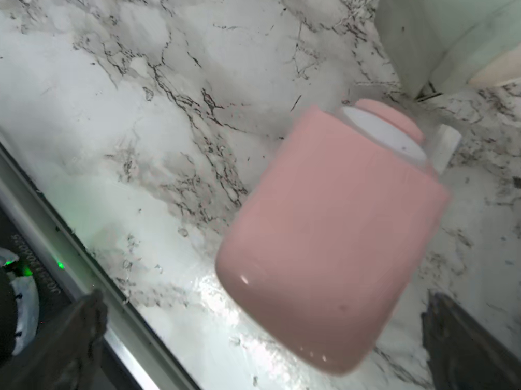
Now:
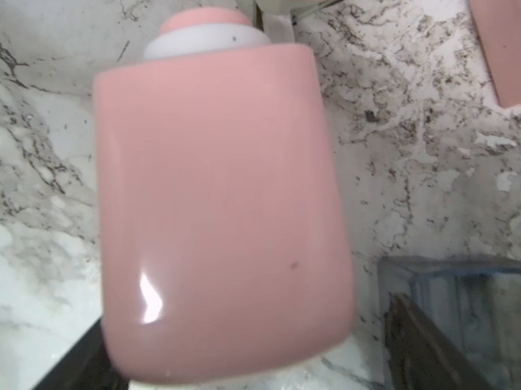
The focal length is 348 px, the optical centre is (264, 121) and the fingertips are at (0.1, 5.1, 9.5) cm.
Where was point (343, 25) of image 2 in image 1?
[494, 95]
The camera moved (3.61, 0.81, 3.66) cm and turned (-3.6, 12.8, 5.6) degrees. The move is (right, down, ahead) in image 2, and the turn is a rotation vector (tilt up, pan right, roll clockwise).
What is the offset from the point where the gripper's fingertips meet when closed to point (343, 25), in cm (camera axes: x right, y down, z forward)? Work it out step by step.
In image 1: (494, 95)
Lens distortion: small
With the camera's turn undone = (494, 95) rotated by (3.6, -12.8, -5.6) degrees = (393, 60)
Parallax in x = 393 - 343 = 50 px
Pixels from centre = 393 - 264 = 129 px
Depth = (focal length * move right - pixels from centre * move ahead) / parallax = (348 * 3.61 - 129 * 3.66) / 50 = (1256.28 - 472.14) / 50 = 784.14 / 50 = 15.7 cm
Right of the camera ~ 3.6 cm
Down from the camera ~ -4.1 cm
Offset = (right, down, depth) - fingertips = (3.6, -4.1, 15.7) - (0.1, 5.1, 9.5) = (3.5, -9.2, 6.2) cm
Between the fingers? no
